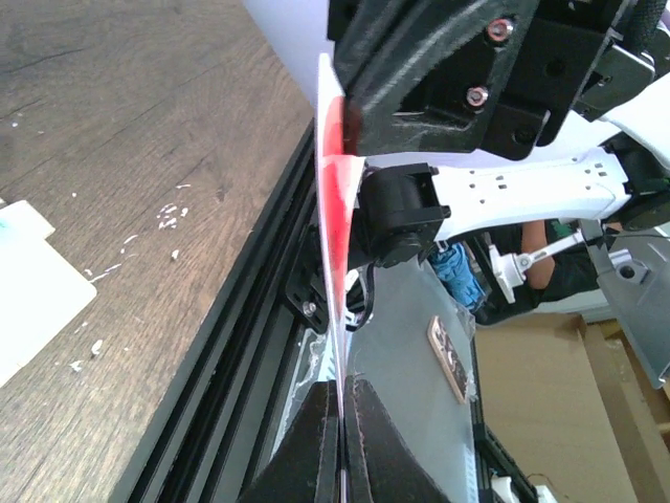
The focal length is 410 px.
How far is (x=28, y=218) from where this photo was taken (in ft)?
0.72

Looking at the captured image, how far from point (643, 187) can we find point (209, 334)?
419 millimetres

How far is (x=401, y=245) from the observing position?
38.6 cm

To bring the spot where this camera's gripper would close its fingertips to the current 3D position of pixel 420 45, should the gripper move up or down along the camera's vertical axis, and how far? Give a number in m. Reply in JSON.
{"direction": "up", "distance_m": 0.087}

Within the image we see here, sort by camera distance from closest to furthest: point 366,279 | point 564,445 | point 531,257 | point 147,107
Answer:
point 147,107 → point 366,279 → point 531,257 → point 564,445

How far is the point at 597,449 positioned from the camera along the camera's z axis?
253.2 cm

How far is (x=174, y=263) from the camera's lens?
0.31m

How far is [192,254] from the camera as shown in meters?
0.32

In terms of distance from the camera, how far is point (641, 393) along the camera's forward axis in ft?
9.04

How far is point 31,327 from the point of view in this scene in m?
0.20

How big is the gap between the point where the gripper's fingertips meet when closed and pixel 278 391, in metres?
0.27

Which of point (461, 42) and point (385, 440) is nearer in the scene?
point (385, 440)

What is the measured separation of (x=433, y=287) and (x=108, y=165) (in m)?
0.64

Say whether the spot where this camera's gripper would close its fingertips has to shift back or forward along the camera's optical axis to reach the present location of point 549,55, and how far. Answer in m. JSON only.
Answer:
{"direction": "forward", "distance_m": 0.046}

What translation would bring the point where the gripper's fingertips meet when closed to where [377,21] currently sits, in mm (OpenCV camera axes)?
(9, -96, 11)

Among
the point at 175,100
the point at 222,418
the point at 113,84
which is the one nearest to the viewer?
the point at 222,418

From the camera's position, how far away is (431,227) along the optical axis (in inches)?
15.21

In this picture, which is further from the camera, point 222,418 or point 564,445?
point 564,445

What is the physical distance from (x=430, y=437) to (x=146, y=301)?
1.467 ft

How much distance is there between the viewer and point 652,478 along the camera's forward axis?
8.039 feet

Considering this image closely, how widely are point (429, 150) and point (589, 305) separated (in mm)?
3488

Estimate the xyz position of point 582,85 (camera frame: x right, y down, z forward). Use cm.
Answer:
(8.6, -6.0, 14.3)

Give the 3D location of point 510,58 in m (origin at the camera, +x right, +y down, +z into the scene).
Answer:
(0.056, -0.064, 0.132)

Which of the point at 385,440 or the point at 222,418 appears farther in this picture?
the point at 222,418

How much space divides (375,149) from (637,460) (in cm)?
331.4

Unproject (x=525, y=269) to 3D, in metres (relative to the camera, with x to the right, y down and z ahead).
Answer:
(0.614, 0.049, 1.351)

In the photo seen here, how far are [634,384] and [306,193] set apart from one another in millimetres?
3241
